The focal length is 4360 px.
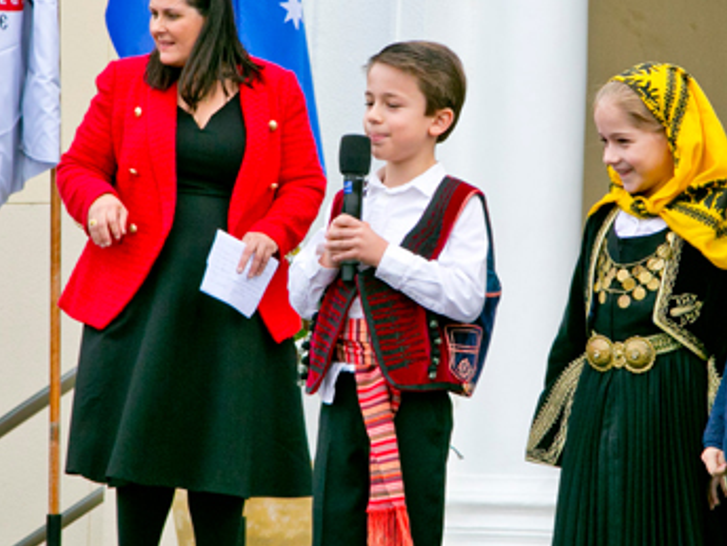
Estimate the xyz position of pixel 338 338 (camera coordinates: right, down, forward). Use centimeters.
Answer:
(-5, 12, 814)

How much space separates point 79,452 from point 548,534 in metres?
4.03

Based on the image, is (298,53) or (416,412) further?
(298,53)

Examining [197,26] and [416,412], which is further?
[197,26]

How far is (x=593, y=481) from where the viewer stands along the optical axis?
7.97m

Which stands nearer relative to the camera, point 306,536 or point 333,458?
point 333,458

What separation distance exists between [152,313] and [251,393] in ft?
1.06

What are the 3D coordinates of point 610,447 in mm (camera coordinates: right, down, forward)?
(449, 319, 7950)

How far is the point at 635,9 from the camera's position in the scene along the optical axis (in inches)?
730

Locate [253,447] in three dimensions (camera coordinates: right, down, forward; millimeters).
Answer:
(-277, 441, 11020)

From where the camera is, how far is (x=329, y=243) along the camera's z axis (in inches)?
306

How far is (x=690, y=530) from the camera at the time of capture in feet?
25.8

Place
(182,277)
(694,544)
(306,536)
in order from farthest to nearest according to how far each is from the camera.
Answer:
(306,536) > (182,277) > (694,544)

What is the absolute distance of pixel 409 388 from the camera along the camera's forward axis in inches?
315

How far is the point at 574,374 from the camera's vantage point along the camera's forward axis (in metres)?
8.27

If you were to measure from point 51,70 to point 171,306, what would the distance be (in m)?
3.37

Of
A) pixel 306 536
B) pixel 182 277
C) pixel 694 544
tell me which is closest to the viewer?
pixel 694 544

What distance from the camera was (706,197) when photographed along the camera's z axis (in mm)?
8070

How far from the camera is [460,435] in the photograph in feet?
51.4

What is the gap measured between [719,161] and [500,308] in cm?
713

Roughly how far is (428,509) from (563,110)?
752 centimetres

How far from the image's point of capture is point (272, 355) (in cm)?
1121

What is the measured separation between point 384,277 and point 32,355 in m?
11.7
